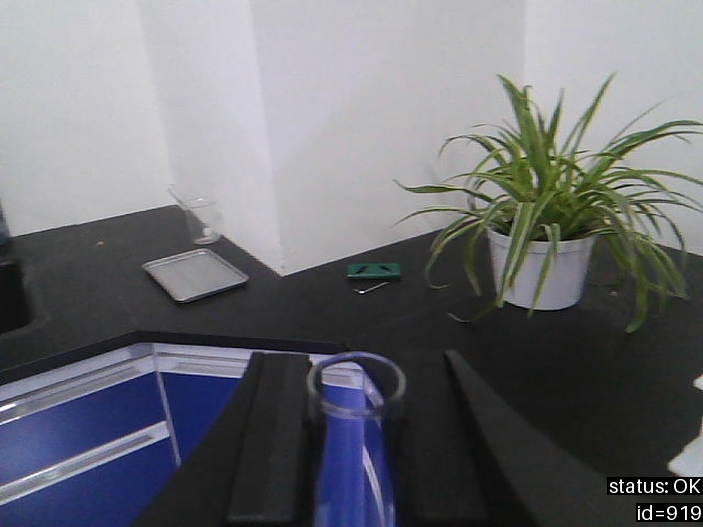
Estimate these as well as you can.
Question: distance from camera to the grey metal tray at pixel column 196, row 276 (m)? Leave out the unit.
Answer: 1.092

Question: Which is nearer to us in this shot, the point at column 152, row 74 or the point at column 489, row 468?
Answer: point at column 489, row 468

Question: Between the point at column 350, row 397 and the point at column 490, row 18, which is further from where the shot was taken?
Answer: point at column 490, row 18

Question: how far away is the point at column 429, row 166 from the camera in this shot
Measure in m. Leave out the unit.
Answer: 1.219

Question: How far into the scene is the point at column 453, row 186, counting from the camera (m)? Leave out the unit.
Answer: 0.940

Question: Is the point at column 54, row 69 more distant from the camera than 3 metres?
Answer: No

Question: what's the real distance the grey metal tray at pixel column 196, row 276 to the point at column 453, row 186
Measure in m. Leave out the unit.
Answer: 0.536

